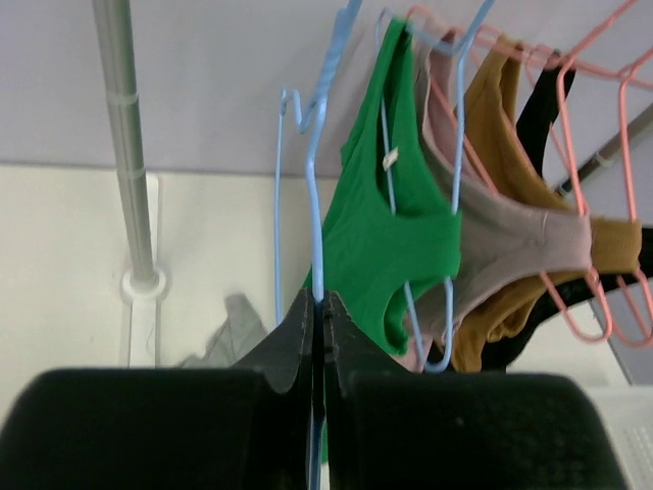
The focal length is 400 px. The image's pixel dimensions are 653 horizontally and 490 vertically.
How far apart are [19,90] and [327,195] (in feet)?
1.507

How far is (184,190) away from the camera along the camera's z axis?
65.0 centimetres

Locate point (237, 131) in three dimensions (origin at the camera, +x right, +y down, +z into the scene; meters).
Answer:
(-0.138, -0.179, 0.604)

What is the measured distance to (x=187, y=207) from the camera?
63.5cm

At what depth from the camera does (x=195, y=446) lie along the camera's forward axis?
30 mm

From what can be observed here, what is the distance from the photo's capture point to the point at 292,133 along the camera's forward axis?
628 millimetres

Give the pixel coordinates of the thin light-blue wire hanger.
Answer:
(314, 204)

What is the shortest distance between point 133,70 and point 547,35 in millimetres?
544

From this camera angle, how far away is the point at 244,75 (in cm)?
51.8

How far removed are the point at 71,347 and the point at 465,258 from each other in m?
0.488

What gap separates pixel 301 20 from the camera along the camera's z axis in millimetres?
465

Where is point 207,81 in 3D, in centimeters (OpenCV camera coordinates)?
(-15.7, -21.9, 51.7)

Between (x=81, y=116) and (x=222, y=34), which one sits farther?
(x=81, y=116)

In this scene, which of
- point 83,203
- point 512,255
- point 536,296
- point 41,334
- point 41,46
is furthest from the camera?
point 83,203

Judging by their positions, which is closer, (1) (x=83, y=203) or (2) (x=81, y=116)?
(2) (x=81, y=116)

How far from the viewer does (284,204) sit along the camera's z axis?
2.267ft

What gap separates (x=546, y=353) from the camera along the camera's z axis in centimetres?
68.4

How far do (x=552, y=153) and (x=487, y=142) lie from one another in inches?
16.77
